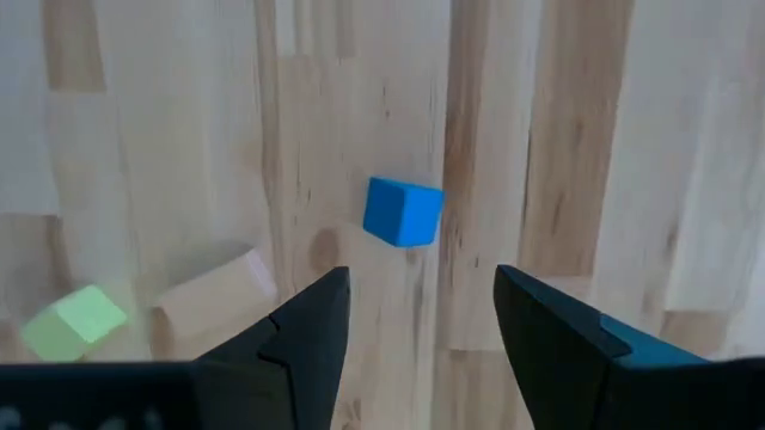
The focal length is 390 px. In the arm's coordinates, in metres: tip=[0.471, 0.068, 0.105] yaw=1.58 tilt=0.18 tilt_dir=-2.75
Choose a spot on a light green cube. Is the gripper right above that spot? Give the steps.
Light green cube: at (65, 332)
Going straight down, the gripper lands at: (422, 217)
Gap right in the picture ~ -0.219 m
Gap up in the picture ~ -0.078 m
Picture right, in the arm's axes = (cos(yaw), sin(yaw)) = (cos(1.58), sin(1.58)) = (-0.009, 1.000)
Picture up, in the arm's axes = (-sin(yaw), cos(yaw)) = (-1.000, -0.009)
Move = gap right * picture right + gap up * picture up = -0.219 * (-0.009, 1.000) + (-0.078) * (-1.000, -0.009) = (0.080, -0.218) m
Goal = tip + move = (0.471, 0.068) + (0.080, -0.218) = (0.551, -0.150) m
Distance to move = sqrt(0.080**2 + (-0.218)**2) = 0.232 m
Lined up (within 0.02 m)? 0.232 >= 0.02, so no
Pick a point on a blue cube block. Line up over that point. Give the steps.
Blue cube block: at (402, 213)
Going straight down, the gripper lands at: (422, 217)
Gap right in the picture ~ -0.010 m
Gap up in the picture ~ 0.003 m
Picture right, in the arm's axes = (cos(yaw), sin(yaw)) = (cos(1.58), sin(1.58)) = (-0.009, 1.000)
Picture up, in the arm's axes = (-sin(yaw), cos(yaw)) = (-1.000, -0.009)
Move = gap right * picture right + gap up * picture up = -0.010 * (-0.009, 1.000) + 0.003 * (-1.000, -0.009) = (-0.003, -0.010) m
Goal = tip + move = (0.471, 0.068) + (-0.003, -0.010) = (0.468, 0.058) m
Distance to move = sqrt((-0.003)**2 + (-0.010)**2) = 0.010 m
Already lined up (within 0.02 m)? 0.010 < 0.02, so yes
